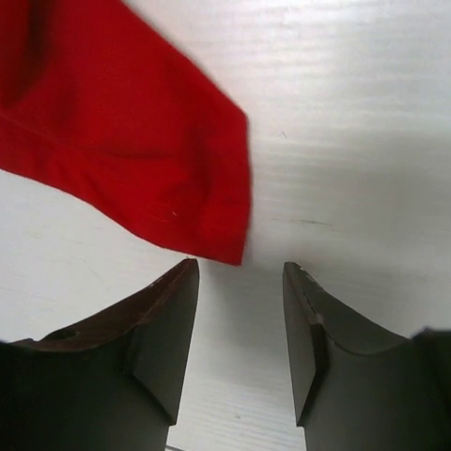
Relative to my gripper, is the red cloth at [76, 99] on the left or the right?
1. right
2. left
2
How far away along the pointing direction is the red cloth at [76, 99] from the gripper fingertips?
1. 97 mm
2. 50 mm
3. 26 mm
2
